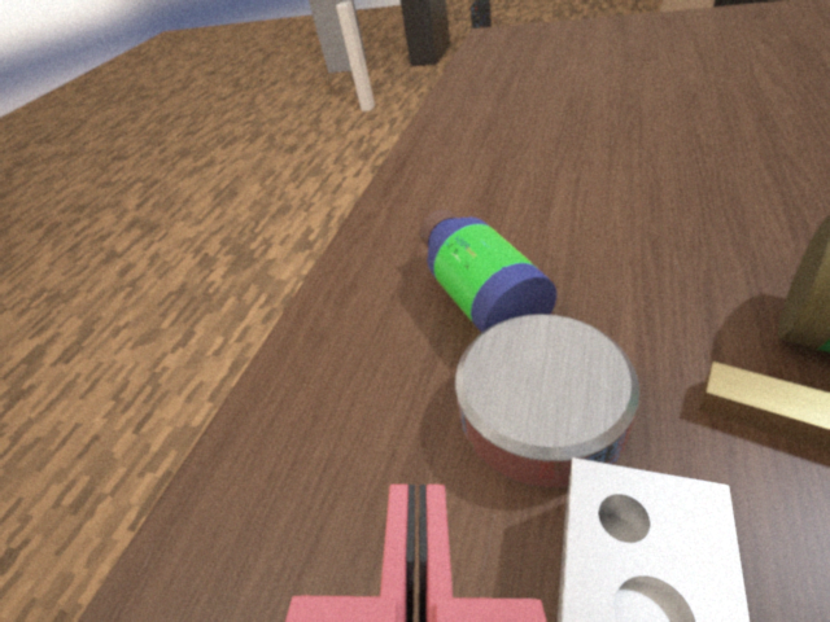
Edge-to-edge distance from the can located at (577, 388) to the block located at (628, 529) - 0.5 cm
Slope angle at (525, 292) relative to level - 90°
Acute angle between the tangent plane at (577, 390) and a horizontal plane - 0°
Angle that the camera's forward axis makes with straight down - 46°
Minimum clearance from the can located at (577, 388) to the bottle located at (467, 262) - 0.5 cm
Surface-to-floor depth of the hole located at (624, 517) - 2.1 cm
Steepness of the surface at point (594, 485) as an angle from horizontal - 0°
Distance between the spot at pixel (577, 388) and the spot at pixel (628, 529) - 6.0 cm
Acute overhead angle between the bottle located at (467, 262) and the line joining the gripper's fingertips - 64°
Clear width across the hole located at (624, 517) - 1.7 cm
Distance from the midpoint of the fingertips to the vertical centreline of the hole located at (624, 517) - 6.8 cm
